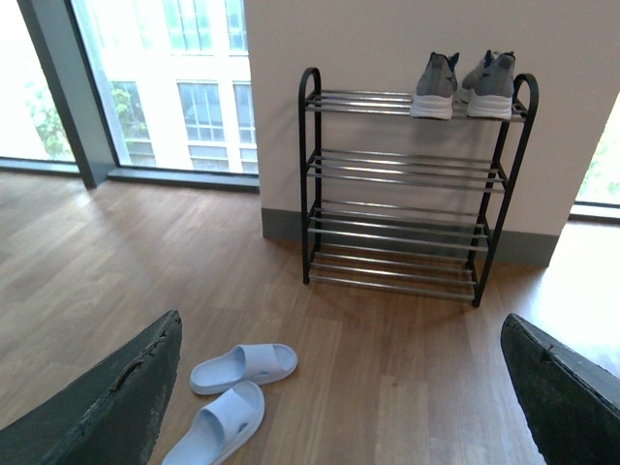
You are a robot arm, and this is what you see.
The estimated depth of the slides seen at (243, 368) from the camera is thirty-two inches.
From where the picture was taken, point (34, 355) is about thirty-six inches away.
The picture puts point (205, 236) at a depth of fifty-three inches.
